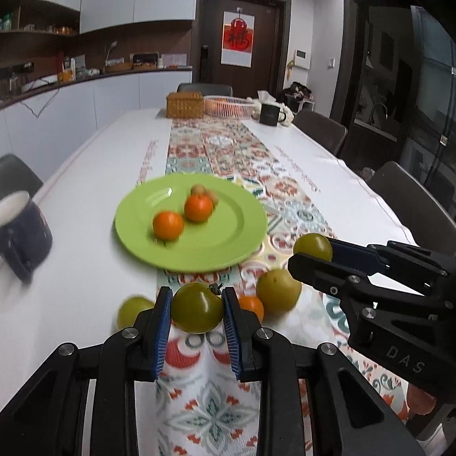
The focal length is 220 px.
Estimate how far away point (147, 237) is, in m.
0.27
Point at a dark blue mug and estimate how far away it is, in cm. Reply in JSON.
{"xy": [20, 233], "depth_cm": 20.0}
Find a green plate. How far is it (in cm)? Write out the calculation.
Position in the image: (215, 244)
Opposite edges: (115, 221), (266, 224)
Apparent size = √((266 − 115)² + (224 − 221)²) = 151 px
Real size ≈ 21.0 cm
Distance = focal length × real size / apparent size = 220 × 21.0 / 151 = 30.6 cm
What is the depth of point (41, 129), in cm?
86.7
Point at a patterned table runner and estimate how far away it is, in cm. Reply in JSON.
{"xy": [206, 412], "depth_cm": 14.2}
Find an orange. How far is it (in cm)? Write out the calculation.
Position in the image: (167, 223)
Opposite edges: (152, 225), (183, 225)
Apparent size = 183 − 152 = 31 px
Real size ≈ 3.9 cm
Distance = focal length × real size / apparent size = 220 × 3.9 / 31 = 27.7 cm
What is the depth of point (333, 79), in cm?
122.2
